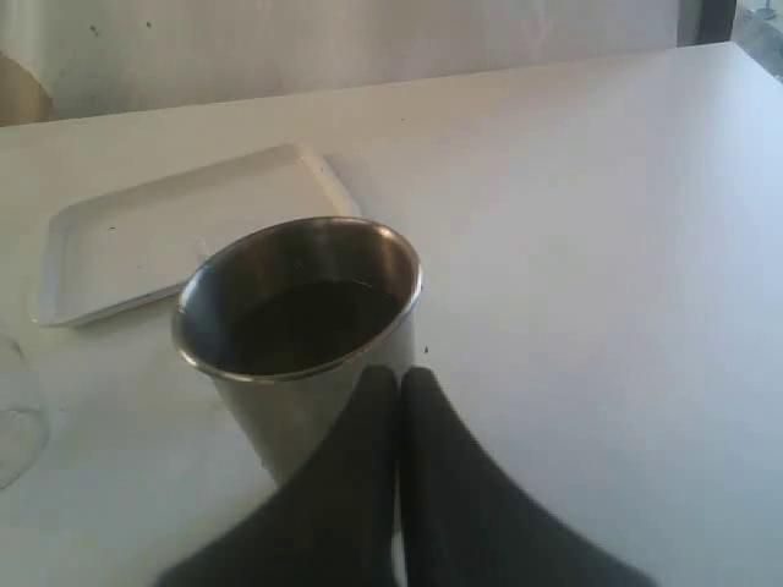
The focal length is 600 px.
How far sideways must you move the gripper to be aligned with the tapered brushed-steel tumbler at [300, 307]? Use cm. No need to be exact.
4 cm to the left.

How much more must the gripper move forward for its fingers to be level with the tapered brushed-steel tumbler at [300, 307]? Use cm. No need to be exact.
About 14 cm.

